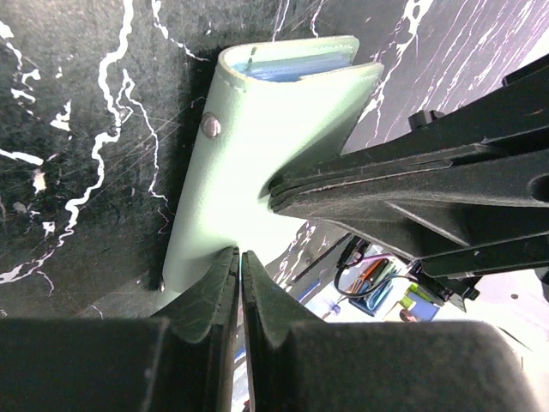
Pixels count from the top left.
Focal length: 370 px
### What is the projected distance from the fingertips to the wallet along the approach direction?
0.6 centimeters

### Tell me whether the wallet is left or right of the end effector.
right

